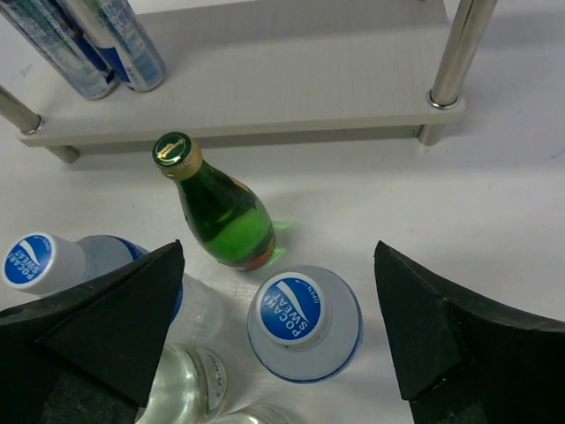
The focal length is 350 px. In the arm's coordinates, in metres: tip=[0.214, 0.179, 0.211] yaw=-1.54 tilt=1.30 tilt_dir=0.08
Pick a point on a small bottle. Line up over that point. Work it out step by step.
Small bottle: at (305, 318)
Spot straight below the gripper: (322, 316)
Error right in the image ≈ 0.011 m, ignoring height (the point only appears left of the landing spot because of the viewpoint)
Error up in the image ≈ -0.026 m
Image right, in the arm's axes = (cos(yaw), sin(yaw)) = (cos(-1.54), sin(-1.54)) = (0.031, -1.000)
Image up, in the arm's axes = (-sin(yaw), cos(yaw)) = (1.000, 0.031)
Move = error right × image right + error up × image up = 0.011 × (0.031, -1.000) + (-0.026) × (1.000, 0.031) = (-0.026, -0.012) m
Goal = tip + move = (0.214, 0.179) + (-0.026, -0.012) = (0.188, 0.167) m
Length of the move = √((-0.026)² + (-0.012)²) = 0.029 m
Already lined up (within 0.02 m)? 0.029 ≥ 0.02, so no
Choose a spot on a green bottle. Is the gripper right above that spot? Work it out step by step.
Green bottle: at (226, 216)
Spot straight below the gripper: (322, 316)
Error right in the image ≈ -0.059 m
Error up in the image ≈ 0.058 m
Image right, in the arm's axes = (cos(yaw), sin(yaw)) = (cos(-1.54), sin(-1.54)) = (0.031, -1.000)
Image up, in the arm's axes = (-sin(yaw), cos(yaw)) = (1.000, 0.031)
Move = error right × image right + error up × image up = -0.059 × (0.031, -1.000) + 0.058 × (1.000, 0.031) = (0.056, 0.061) m
Goal = tip + move = (0.214, 0.179) + (0.056, 0.061) = (0.270, 0.240) m
Length of the move = √(0.056² + 0.061²) = 0.083 m
Lined up (within 0.02 m)? 0.083 ≥ 0.02, so no
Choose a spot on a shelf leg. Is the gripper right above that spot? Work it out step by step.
Shelf leg: at (473, 13)
Spot straight below the gripper: (322, 316)
Error right in the image ≈ 0.131 m
Error up in the image ≈ 0.190 m
Image right, in the arm's axes = (cos(yaw), sin(yaw)) = (cos(-1.54), sin(-1.54)) = (0.031, -1.000)
Image up, in the arm's axes = (-sin(yaw), cos(yaw)) = (1.000, 0.031)
Move = error right × image right + error up × image up = 0.131 × (0.031, -1.000) + 0.190 × (1.000, 0.031) = (0.194, -0.125) m
Goal = tip + move = (0.214, 0.179) + (0.194, -0.125) = (0.408, 0.054) m
Length of the move = √(0.194² + (-0.125)²) = 0.231 m
Lined up (within 0.02 m)? 0.231 ≥ 0.02, so no
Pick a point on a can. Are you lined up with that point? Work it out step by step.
Can: at (109, 21)
Spot straight below the gripper: (322, 316)
Error right in the image ≈ -0.177 m
Error up in the image ≈ 0.248 m
Image right, in the arm's axes = (cos(yaw), sin(yaw)) = (cos(-1.54), sin(-1.54)) = (0.031, -1.000)
Image up, in the arm's axes = (-sin(yaw), cos(yaw)) = (1.000, 0.031)
Move = error right × image right + error up × image up = -0.177 × (0.031, -1.000) + 0.248 × (1.000, 0.031) = (0.243, 0.185) m
Goal = tip + move = (0.214, 0.179) + (0.243, 0.185) = (0.457, 0.364) m
Length of the move = √(0.243² + 0.185²) = 0.305 m
Lined up (within 0.02 m)? 0.305 ≥ 0.02, so no
